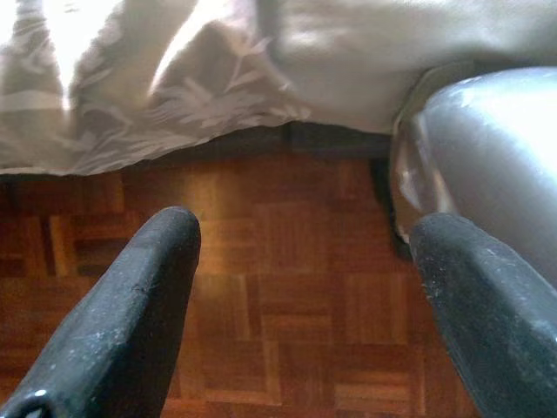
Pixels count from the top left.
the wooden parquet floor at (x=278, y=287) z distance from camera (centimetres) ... 65.2
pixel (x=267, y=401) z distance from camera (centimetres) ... 68.3
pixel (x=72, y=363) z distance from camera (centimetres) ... 5.3
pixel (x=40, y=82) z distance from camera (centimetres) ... 21.6
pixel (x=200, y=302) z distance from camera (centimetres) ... 68.8
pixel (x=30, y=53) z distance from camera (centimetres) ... 20.6
